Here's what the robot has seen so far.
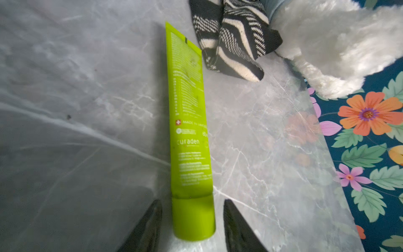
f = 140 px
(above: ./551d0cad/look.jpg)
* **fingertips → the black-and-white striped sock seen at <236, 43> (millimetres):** 169
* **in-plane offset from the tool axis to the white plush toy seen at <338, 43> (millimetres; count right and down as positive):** (154, -94)
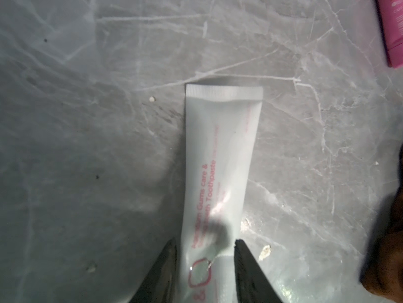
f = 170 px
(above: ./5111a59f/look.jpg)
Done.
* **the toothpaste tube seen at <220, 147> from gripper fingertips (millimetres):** 54
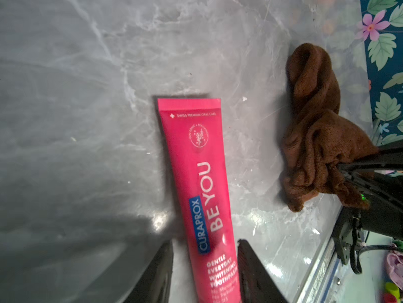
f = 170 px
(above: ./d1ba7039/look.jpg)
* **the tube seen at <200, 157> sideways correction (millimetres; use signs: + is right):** -6
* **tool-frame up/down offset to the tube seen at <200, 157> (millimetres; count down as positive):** -40
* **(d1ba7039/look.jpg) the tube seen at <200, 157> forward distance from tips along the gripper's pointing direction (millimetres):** 27
